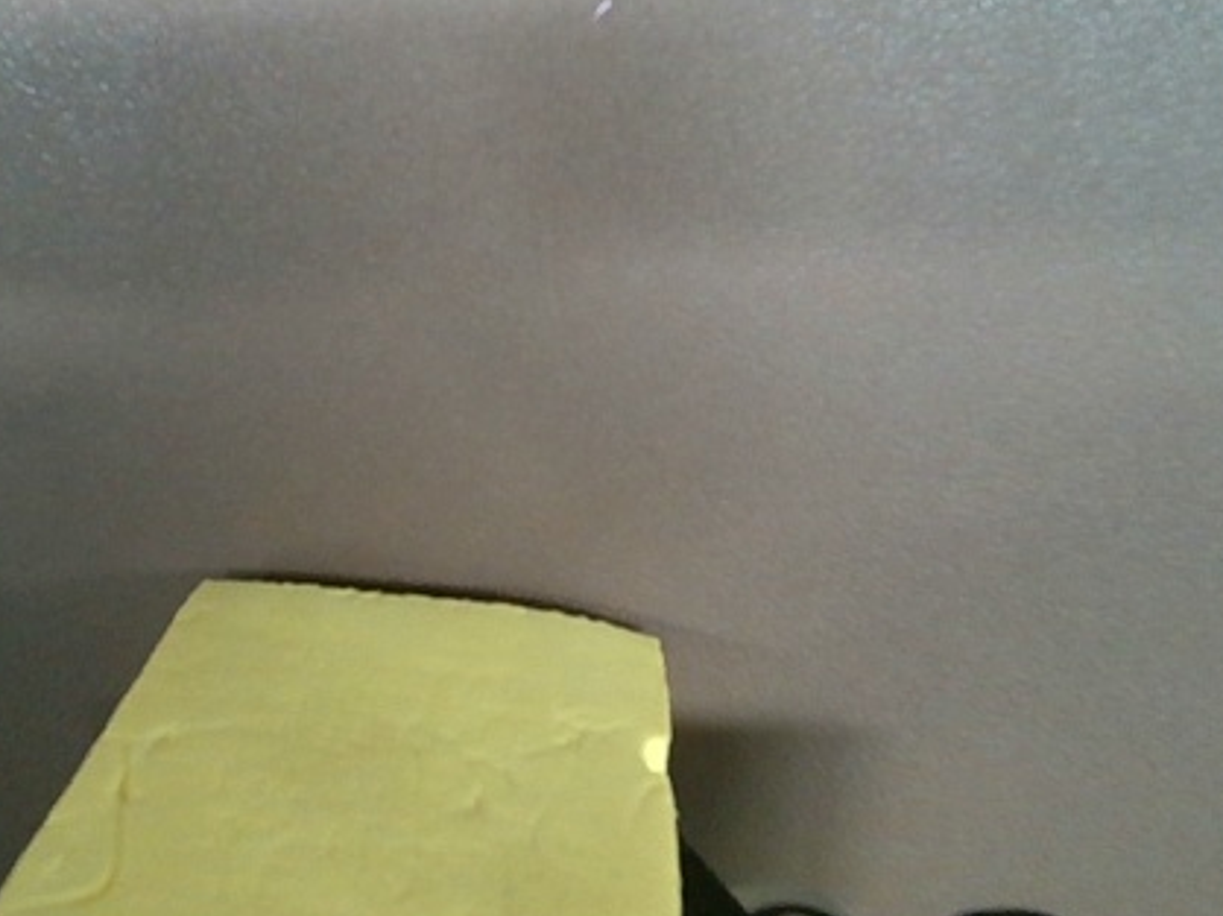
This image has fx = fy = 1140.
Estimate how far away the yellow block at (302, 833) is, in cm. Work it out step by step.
Real size ~ 6.2 cm
Opposite edges: (41, 830), (673, 839)
Size in pixels = sqrt((673 - 41)**2 + (839 - 830)**2) = 632 px
Depth = focal length * real size / size in pixels = 1140 * 6.2 / 632 = 11.2 cm
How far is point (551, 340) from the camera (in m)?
0.134
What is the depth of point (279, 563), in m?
0.147
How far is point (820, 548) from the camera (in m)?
0.138
